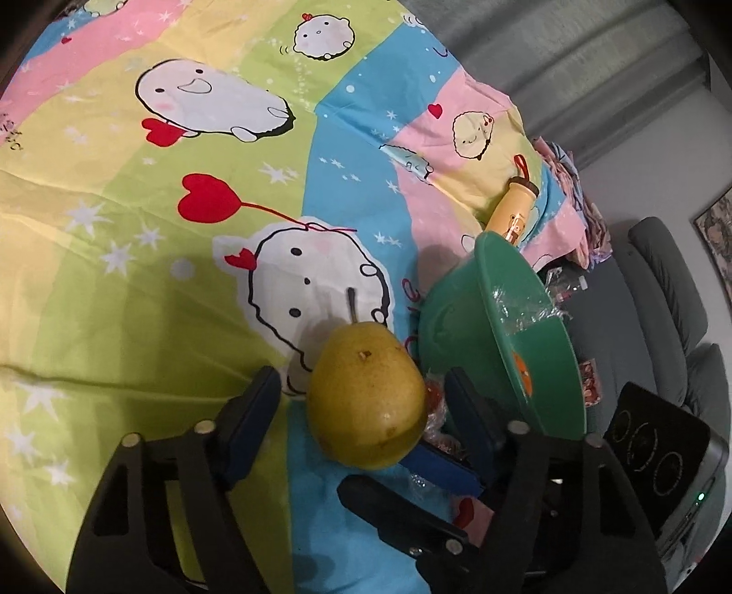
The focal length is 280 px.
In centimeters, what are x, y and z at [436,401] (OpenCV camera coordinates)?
(3.7, 5.5, 14.1)

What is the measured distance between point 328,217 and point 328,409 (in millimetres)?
142

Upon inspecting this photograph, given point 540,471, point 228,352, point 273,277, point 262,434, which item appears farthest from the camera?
point 273,277

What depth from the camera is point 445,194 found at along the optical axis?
1.457 ft

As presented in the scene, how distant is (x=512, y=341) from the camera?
0.29 metres

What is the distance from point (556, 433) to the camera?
19.7 cm

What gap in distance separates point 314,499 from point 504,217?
0.50 metres

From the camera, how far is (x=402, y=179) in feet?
1.08

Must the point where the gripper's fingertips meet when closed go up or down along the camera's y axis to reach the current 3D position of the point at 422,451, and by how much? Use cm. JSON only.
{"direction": "down", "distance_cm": 4.1}

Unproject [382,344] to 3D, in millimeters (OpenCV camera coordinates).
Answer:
(6, 19, 116)

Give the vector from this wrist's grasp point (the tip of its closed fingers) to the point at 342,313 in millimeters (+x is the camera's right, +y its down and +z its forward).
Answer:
(-14, -26, 35)

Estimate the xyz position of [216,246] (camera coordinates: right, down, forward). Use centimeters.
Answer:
(-7.8, -2.7, 12.8)

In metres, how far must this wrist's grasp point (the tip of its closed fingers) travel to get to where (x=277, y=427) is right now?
0.05

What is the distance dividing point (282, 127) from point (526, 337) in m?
0.34

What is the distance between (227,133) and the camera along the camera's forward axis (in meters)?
0.17

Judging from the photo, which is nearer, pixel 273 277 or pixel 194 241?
pixel 194 241

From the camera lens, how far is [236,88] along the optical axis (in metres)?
0.20

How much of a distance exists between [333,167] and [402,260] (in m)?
0.11

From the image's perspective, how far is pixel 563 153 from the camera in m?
0.59

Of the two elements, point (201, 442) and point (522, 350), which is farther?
point (522, 350)

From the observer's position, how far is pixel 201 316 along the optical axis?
10.9cm

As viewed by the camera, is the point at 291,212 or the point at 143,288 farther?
the point at 291,212

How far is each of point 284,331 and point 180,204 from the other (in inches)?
3.61

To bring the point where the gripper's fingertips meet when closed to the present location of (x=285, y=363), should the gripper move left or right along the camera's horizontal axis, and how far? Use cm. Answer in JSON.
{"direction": "left", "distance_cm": 3.9}

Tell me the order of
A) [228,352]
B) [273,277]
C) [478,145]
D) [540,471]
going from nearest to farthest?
[540,471], [228,352], [273,277], [478,145]

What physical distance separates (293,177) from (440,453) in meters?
0.21

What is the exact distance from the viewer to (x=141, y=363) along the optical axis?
82 mm
